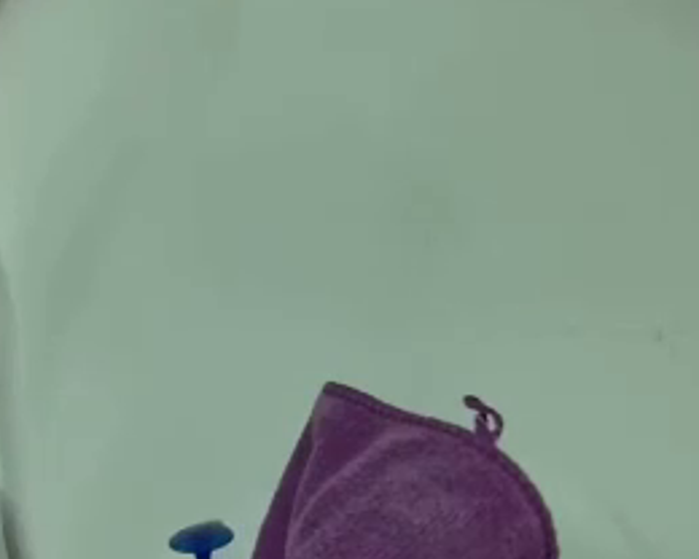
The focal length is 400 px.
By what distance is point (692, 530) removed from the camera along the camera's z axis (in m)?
0.12

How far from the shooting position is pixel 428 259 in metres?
0.20

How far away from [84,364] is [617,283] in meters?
0.43

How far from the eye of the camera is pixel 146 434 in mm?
293

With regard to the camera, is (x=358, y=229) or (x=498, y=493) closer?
(x=498, y=493)

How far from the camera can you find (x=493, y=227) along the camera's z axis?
0.605 feet

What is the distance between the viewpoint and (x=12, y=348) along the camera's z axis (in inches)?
19.20

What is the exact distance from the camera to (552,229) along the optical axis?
0.17 meters

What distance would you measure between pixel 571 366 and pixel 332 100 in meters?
0.19

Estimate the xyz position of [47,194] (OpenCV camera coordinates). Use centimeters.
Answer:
(-38.3, -13.0, 46.3)

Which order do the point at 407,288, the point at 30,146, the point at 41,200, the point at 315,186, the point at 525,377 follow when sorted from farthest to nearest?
1. the point at 30,146
2. the point at 41,200
3. the point at 315,186
4. the point at 407,288
5. the point at 525,377

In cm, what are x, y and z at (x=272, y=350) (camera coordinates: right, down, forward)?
(-4.6, 4.1, 23.6)

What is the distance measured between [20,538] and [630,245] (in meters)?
0.83

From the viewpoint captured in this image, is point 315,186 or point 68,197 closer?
point 315,186

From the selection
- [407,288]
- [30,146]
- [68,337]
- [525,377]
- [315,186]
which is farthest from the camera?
[30,146]

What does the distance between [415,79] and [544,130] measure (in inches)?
2.90

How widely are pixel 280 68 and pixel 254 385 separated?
20.8cm

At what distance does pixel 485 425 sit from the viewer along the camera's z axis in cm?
16.7

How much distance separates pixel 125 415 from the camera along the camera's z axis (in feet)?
1.02

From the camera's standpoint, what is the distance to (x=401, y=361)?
0.639 ft

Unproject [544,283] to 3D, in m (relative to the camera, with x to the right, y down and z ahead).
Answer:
(0.083, -0.001, 0.169)

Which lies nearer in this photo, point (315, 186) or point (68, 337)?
point (315, 186)

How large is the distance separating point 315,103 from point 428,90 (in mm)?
70
